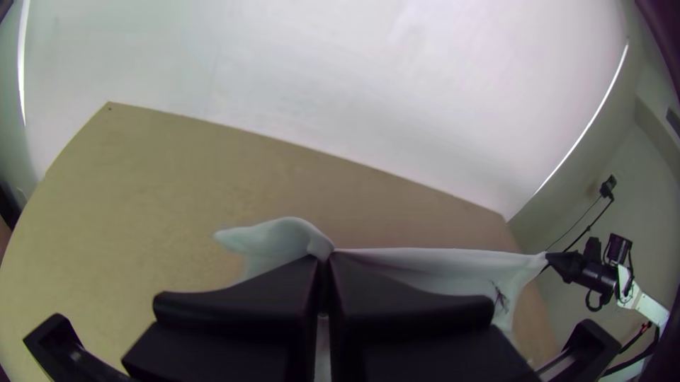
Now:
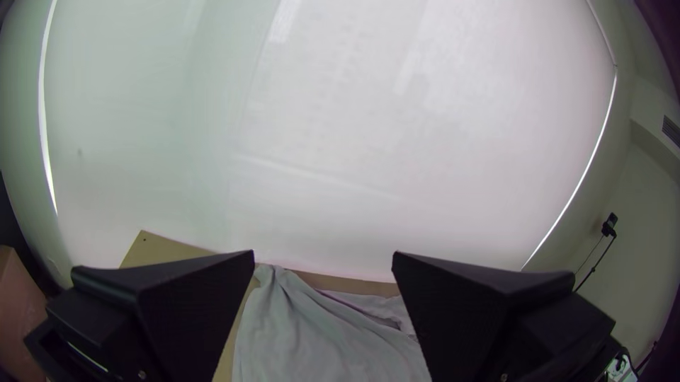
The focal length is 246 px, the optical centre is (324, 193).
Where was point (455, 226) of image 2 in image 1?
[475, 120]
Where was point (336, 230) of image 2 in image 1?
[347, 93]
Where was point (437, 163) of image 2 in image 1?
[462, 36]
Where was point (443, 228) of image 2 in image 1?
[463, 120]
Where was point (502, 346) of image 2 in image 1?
on the gripper
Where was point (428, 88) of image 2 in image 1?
out of view
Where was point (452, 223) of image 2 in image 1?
[472, 115]
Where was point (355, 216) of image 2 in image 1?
[370, 77]
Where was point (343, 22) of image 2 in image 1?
out of view
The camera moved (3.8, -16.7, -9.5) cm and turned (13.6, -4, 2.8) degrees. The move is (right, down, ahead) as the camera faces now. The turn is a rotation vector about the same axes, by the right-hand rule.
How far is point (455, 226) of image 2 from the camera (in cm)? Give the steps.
In image 1: (475, 120)
Lens distortion: too large to triangulate
Depth ≈ 59.9 cm
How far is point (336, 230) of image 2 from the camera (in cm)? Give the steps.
In image 1: (347, 93)
Lens distortion: too large to triangulate
Depth ≈ 54.8 cm
